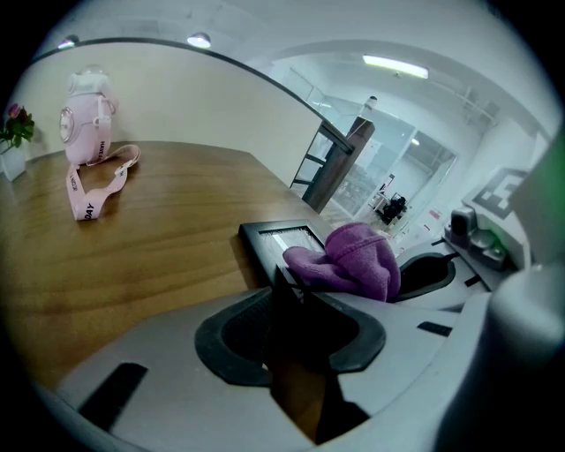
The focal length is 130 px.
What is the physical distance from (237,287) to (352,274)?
0.094 m

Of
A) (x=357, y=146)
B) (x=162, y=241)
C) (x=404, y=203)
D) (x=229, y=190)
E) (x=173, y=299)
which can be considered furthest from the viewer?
(x=404, y=203)

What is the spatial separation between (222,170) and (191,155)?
97 millimetres

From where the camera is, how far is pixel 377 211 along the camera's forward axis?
3917 millimetres

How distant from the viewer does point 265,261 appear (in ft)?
0.395

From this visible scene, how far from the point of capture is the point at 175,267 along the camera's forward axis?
0.090m

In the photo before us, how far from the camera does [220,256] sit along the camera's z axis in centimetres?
11.8

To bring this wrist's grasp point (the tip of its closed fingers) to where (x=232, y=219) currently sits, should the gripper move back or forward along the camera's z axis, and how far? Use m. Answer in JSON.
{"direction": "forward", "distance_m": 0.053}

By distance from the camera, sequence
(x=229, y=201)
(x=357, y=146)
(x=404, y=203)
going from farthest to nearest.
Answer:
1. (x=404, y=203)
2. (x=357, y=146)
3. (x=229, y=201)

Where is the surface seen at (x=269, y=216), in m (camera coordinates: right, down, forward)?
(-0.024, -0.010, 0.202)

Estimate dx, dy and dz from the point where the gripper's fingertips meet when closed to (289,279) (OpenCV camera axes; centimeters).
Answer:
(-0.4, -0.1, 0.9)

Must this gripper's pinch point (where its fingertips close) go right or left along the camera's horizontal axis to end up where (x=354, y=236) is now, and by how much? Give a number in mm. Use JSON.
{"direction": "right", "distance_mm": 51}

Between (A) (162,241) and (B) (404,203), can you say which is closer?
(A) (162,241)

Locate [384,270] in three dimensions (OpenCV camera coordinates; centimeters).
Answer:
(7.5, 3.6, 8.4)

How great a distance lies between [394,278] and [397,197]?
4871 millimetres

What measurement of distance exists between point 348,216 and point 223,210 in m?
3.235

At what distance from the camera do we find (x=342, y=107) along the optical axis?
2.397 metres

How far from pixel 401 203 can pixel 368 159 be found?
84.05 inches

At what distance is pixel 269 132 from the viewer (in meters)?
0.435

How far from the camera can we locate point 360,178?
2.710 m

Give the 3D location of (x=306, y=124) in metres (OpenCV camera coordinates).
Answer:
(0.093, -0.428, 0.495)

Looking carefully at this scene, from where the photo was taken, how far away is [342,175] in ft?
3.789

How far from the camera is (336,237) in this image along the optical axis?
0.114 m

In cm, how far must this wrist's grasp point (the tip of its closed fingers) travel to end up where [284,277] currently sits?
1.2

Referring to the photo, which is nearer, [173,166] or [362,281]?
[362,281]

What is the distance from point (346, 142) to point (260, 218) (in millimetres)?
1002

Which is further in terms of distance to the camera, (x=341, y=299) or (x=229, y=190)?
(x=229, y=190)
